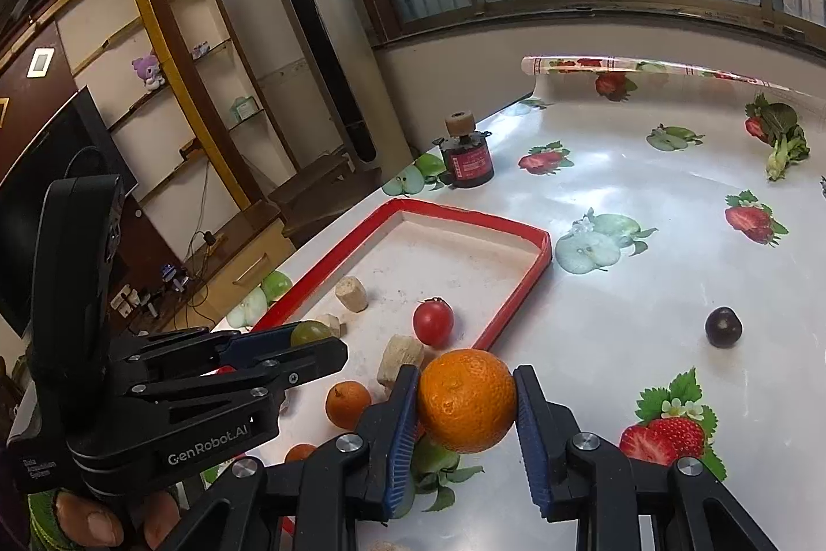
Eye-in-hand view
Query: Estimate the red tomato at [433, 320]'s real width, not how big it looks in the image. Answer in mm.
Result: 31mm
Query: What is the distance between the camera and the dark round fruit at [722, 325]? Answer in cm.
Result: 19.6cm
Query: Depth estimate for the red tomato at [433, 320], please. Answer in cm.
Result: 26.3cm
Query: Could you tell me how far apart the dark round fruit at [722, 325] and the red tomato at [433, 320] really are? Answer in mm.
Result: 211mm
